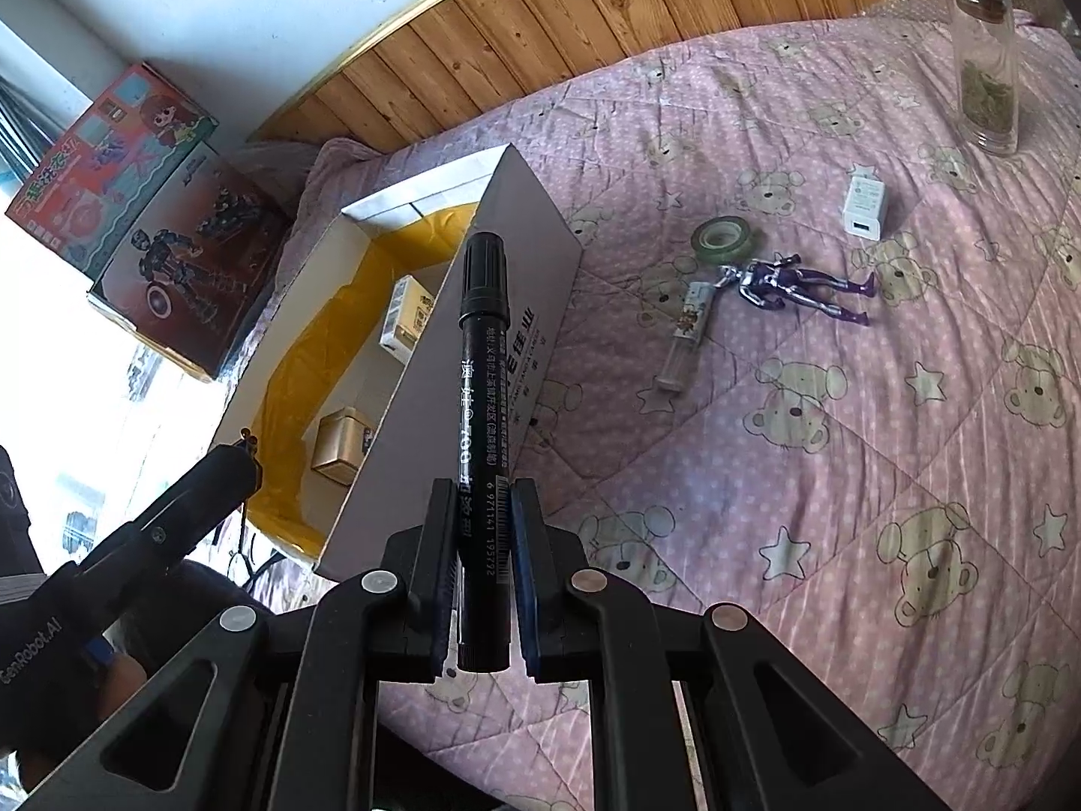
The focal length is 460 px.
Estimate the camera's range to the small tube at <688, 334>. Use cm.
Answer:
27.3 centimeters
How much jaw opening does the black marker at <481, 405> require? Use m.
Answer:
0.013 meters
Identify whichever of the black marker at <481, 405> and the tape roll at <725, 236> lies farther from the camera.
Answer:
The tape roll
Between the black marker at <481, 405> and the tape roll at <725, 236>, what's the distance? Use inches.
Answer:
10.4 inches
